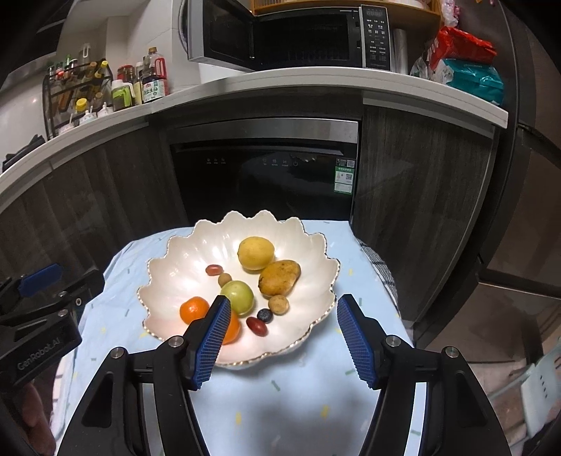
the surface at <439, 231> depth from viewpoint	43.8 centimetres.
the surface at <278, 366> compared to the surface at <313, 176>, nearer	The surface at <278, 366>.
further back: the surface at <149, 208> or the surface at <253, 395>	The surface at <149, 208>.
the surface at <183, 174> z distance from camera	64.9 centimetres.
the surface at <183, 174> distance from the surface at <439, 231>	78.0 centimetres.
